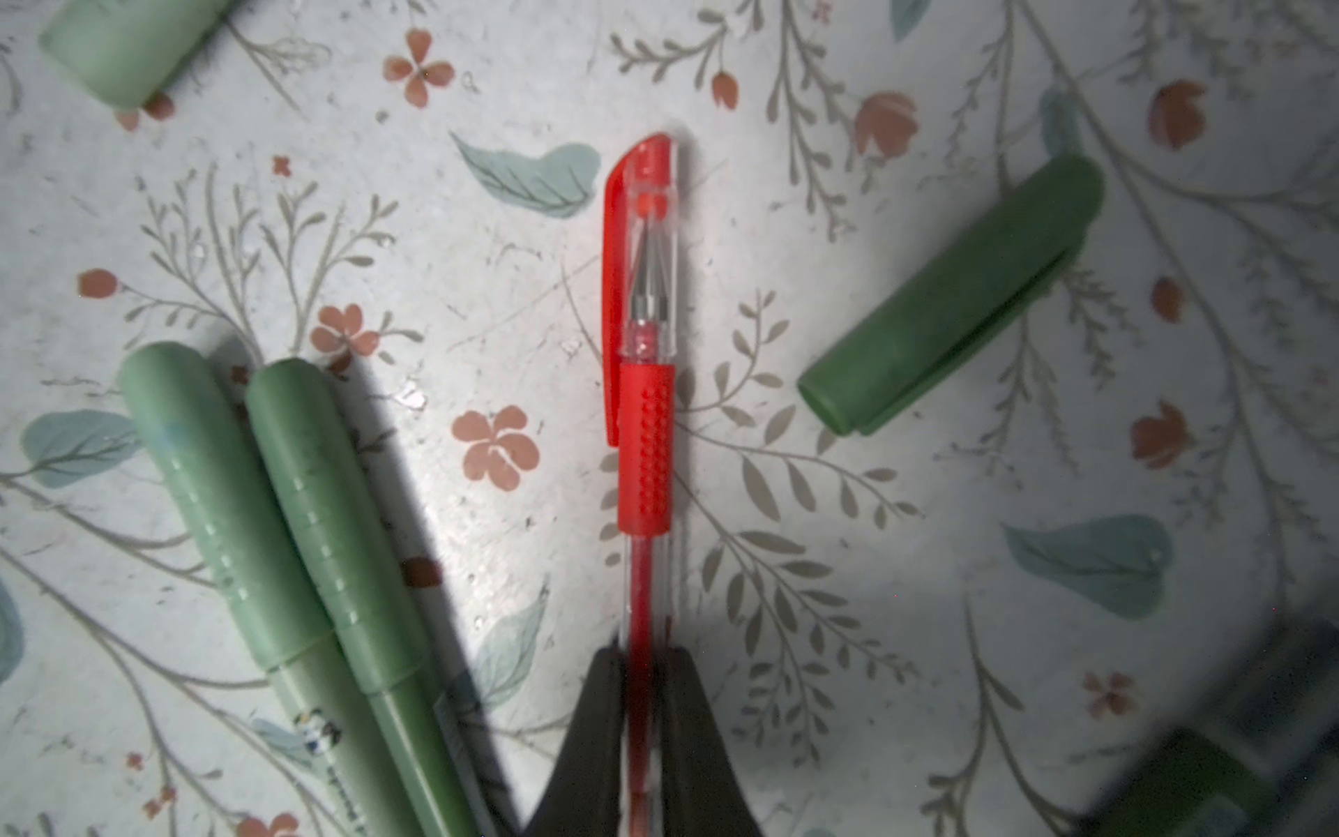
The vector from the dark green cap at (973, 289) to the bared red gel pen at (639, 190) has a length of 2 in.
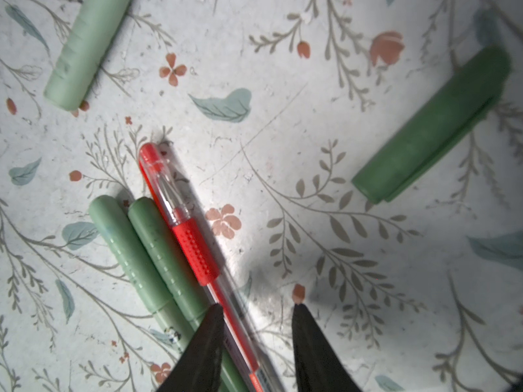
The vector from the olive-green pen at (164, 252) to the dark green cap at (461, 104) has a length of 5 in.
